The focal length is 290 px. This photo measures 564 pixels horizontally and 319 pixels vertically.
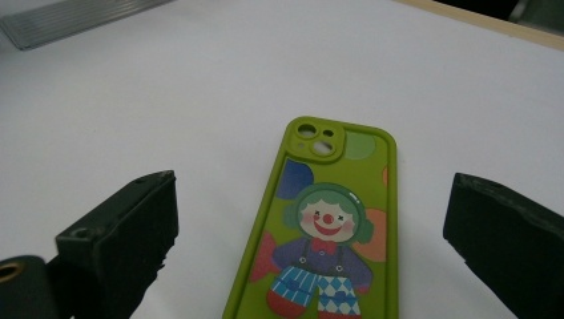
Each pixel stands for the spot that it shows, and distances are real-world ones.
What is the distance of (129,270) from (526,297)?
92mm

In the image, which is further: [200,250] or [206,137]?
[206,137]

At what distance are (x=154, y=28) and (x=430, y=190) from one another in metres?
0.32

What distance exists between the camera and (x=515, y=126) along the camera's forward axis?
8.56 inches

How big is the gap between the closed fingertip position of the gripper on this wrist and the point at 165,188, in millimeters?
52

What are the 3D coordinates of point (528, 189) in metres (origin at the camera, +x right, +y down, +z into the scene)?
(0.156, 0.019, 0.181)

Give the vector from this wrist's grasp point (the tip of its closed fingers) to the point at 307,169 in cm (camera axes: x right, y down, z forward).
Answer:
(0.7, 0.0, 6.6)

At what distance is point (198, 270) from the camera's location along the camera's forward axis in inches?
5.89

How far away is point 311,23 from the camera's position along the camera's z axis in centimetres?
33.0

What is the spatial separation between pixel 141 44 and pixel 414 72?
273mm

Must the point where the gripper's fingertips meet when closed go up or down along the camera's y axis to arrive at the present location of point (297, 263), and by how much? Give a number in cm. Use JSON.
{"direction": "down", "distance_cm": 4.4}

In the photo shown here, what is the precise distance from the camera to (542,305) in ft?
0.21

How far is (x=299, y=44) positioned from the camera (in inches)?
11.70

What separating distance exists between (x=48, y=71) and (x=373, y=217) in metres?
0.31

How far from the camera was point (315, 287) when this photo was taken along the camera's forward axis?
134 mm

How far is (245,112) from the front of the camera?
0.752 ft

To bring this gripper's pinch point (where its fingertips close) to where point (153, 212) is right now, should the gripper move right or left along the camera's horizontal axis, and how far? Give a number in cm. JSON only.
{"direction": "left", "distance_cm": 4.2}

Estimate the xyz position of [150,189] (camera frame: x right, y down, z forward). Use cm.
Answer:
(-3.5, 0.8, 7.7)

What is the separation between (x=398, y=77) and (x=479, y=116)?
0.237ft

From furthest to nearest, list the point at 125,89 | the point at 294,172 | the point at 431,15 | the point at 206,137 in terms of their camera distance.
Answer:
1. the point at 431,15
2. the point at 125,89
3. the point at 206,137
4. the point at 294,172

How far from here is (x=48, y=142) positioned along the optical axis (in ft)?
0.69

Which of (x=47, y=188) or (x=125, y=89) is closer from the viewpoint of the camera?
(x=47, y=188)

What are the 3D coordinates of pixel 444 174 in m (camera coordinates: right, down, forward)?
(0.107, 0.010, 0.188)

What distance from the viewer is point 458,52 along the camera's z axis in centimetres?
28.8

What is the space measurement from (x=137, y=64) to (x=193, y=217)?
7.27 inches

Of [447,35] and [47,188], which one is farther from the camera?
[447,35]

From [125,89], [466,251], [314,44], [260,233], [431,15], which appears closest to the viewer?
[466,251]
